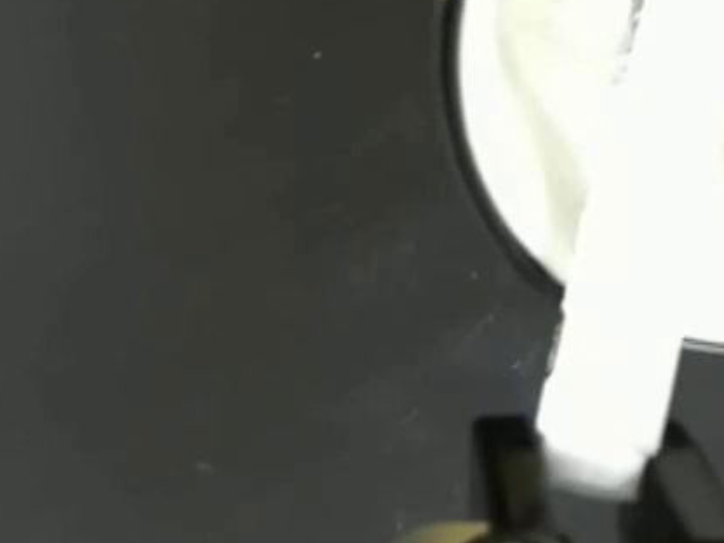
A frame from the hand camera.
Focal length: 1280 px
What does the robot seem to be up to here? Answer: It seems to be moving a long white object over or near a round, pale dish-like thing.
Please identify which of the spot at (670, 107) and the surface at (63, 30) is nearest the camera. Answer: spot at (670, 107)
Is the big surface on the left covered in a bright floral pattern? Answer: No, it's plain and dark.
Next, the distance between the surface at (63, 30) and the surface at (667, 216). I need it in cm. Digits only. Answer: 13.2
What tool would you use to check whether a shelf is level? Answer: A spirit level
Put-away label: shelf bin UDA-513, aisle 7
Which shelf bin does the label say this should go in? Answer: It should go in shelf bin UDA-513.
Tell which is farther away: the surface at (535, 395) or the surface at (667, 216). Answer: surface at (535, 395)
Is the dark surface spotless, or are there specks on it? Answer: Marked with a few specks
